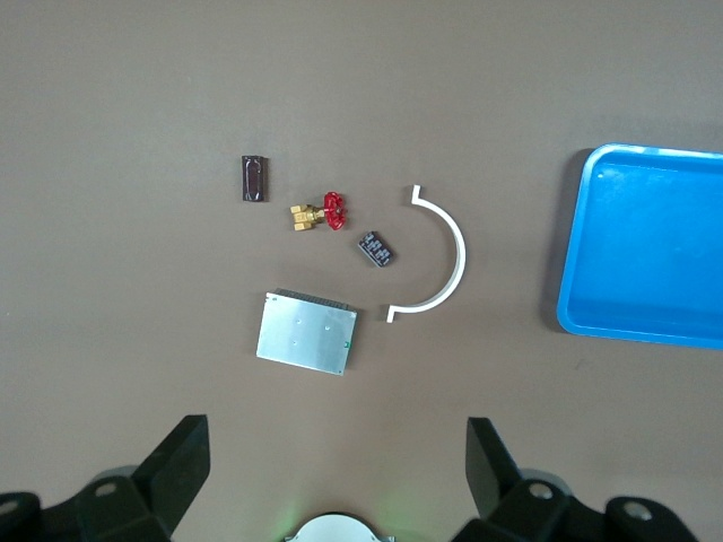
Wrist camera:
[request] Is the point at <262, 208> less than 100 cm away from where the picture was taken? Answer yes or no.
[reply] Yes
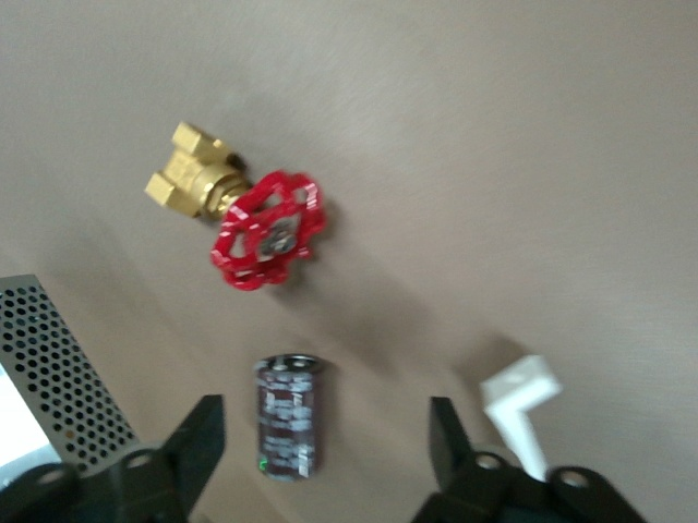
[request] Is the point at <64, 246> less than 10 cm away from where the picture was taken? Answer yes or no.
[reply] No
